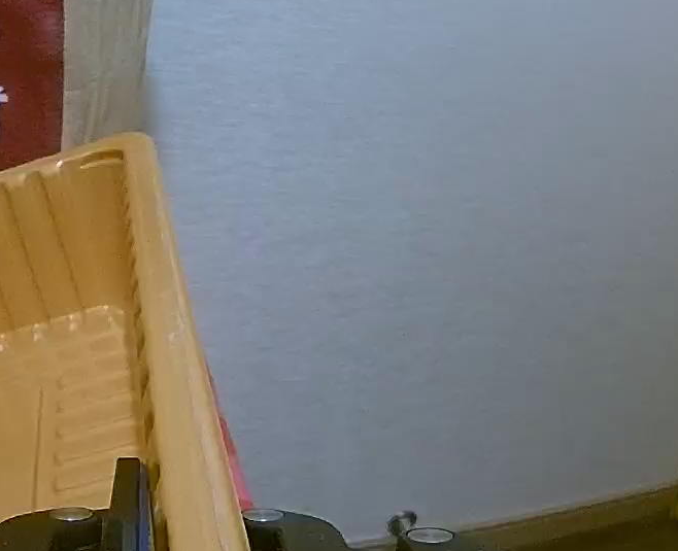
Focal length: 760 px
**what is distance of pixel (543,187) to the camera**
94.5 centimetres

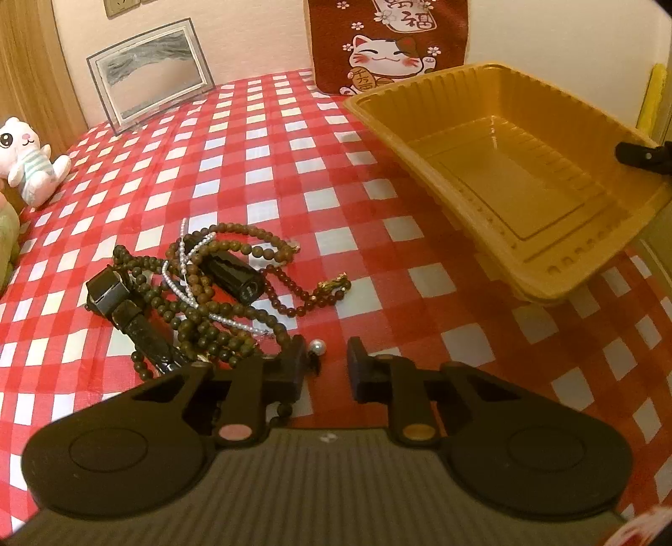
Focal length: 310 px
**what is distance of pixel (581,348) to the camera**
14.6 centimetres

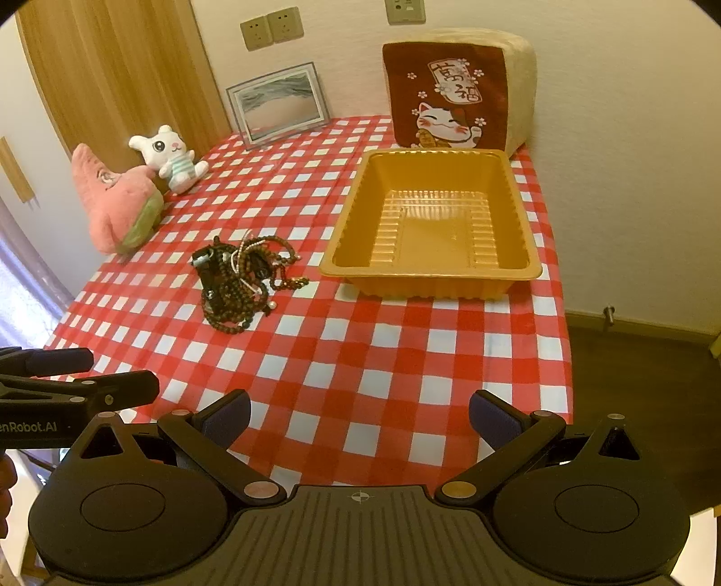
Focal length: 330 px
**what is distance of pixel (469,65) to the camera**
38.3 centimetres

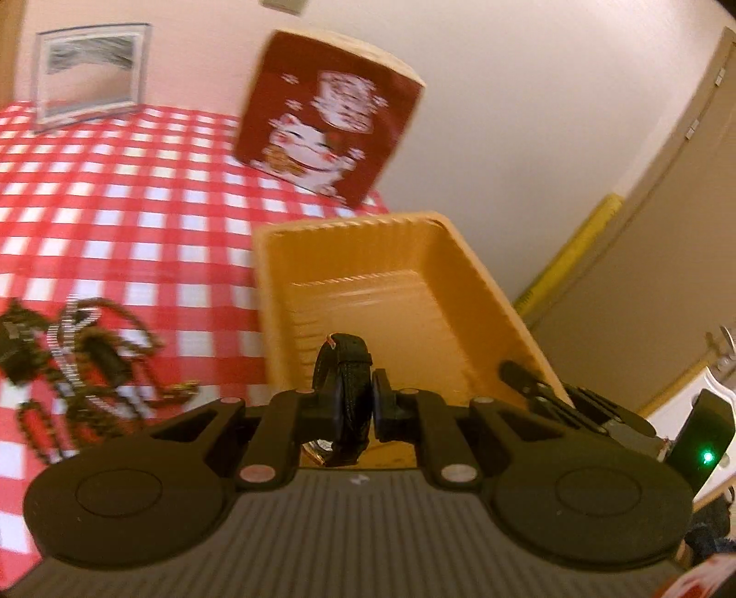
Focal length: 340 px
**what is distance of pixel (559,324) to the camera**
135.0 centimetres

